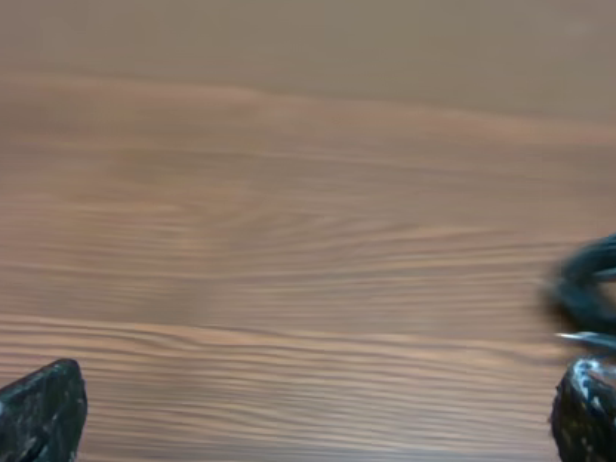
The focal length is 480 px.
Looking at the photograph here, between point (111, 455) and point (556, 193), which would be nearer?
point (111, 455)

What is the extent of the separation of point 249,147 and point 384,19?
220mm

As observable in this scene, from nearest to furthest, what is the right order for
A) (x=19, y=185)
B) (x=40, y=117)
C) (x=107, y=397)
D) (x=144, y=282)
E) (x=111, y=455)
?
(x=111, y=455) < (x=107, y=397) < (x=144, y=282) < (x=19, y=185) < (x=40, y=117)

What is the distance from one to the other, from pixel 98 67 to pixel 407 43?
0.362 m

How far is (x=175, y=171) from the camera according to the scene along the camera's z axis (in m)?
0.426

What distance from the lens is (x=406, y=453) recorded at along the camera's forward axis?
0.235 meters

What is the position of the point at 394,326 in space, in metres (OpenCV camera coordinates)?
(0.054, 0.059, 0.299)

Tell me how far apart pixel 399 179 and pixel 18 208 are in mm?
311

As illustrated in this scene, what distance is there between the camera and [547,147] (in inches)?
20.40

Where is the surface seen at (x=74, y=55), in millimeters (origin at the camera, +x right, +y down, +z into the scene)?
(-268, -202, 557)

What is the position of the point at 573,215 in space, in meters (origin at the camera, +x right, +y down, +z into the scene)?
(0.236, -0.014, 0.415)

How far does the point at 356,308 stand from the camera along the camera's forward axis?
1.012ft

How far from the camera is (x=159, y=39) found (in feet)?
1.790

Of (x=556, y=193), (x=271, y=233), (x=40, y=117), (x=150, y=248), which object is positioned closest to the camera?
(x=150, y=248)

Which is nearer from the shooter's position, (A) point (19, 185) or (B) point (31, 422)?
(B) point (31, 422)

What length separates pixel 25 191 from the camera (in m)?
0.385

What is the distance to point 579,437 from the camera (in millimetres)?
86

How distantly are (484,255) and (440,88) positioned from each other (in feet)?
0.951

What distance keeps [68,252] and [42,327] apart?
0.218ft

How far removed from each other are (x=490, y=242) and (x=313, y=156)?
0.604 ft

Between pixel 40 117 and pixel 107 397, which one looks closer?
pixel 107 397

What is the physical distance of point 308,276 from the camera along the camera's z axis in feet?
1.081

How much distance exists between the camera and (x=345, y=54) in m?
0.553
